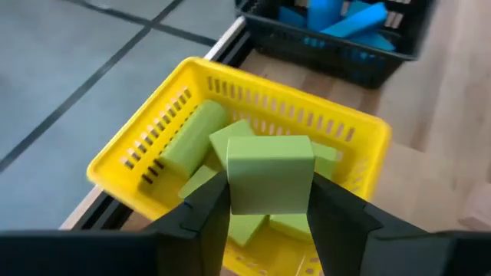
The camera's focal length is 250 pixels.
How far is it from the fingertips to the yellow bin near <146, 138>? -> ~11 centimeters
How far is it from the fingertips to the light green block near <268, 172>? -> ~2 centimeters
